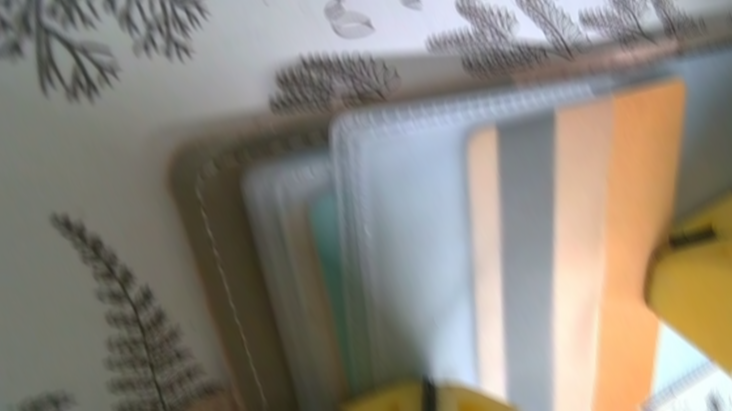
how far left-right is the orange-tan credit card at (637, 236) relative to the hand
1.8 inches right to line up with the orange-tan credit card at (637, 236).
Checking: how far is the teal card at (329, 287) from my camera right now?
3.1 inches from the camera.
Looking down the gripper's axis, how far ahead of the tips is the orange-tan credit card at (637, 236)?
1.2 inches more.
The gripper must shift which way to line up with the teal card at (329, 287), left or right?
Hmm, left.
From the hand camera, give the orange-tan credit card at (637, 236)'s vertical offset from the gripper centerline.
0.8 inches up in the wrist view.
